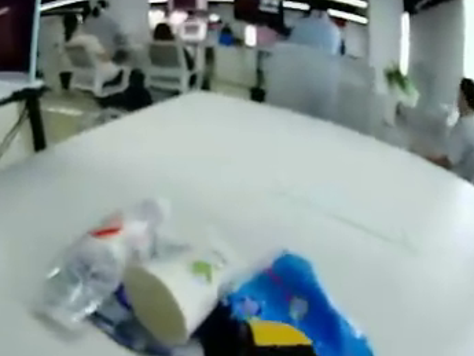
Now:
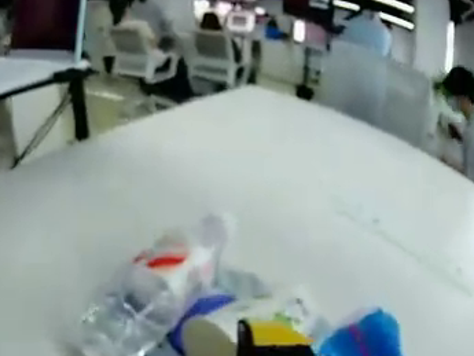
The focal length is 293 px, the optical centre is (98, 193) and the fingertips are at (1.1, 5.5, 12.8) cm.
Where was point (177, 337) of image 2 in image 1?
[123, 293]
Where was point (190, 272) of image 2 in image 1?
[128, 241]
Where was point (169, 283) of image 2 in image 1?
[111, 251]
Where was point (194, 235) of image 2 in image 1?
[131, 213]
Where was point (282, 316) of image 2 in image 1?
[200, 262]
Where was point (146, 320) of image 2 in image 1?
[94, 281]
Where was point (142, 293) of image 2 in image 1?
[89, 260]
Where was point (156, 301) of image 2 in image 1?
[100, 264]
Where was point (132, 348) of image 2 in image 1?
[84, 303]
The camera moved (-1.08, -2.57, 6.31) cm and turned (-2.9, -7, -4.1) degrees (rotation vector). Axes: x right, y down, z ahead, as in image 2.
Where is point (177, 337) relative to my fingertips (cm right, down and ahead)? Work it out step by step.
Match in image 1: (123, 293)
Lens distortion: too large to triangulate
Depth by eye ≈ 20.4 cm
Right of the camera ≈ 6.2 cm
Down from the camera ≈ 11.3 cm
From the fingertips = (right, down, depth) − fingertips = (6.2, 11.3, 20.4) − (1.1, 5.5, 12.8) = (5.1, 5.8, 7.6) cm
Between the fingers? no
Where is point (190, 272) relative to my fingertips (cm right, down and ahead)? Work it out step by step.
Match in image 1: (128, 241)
Lens distortion: too large to triangulate
Depth by eye ≈ 20.2 cm
Right of the camera ≈ 6.7 cm
Down from the camera ≈ 5.8 cm
From the fingertips = (right, down, depth) − fingertips = (6.7, 5.8, 20.2) − (1.1, 5.5, 12.8) = (5.6, 0.3, 7.4) cm
Between the fingers? no
